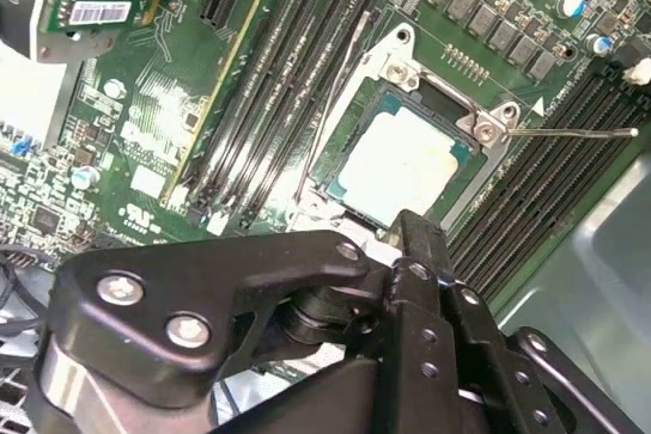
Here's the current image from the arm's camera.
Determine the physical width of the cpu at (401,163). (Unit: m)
It measures about 0.045 m.
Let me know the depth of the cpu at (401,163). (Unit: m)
The cpu at (401,163) sits about 0.212 m away.
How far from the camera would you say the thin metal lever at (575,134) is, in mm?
It's 208 mm away.
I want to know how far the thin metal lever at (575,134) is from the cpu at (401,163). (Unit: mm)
That's roughly 78 mm.
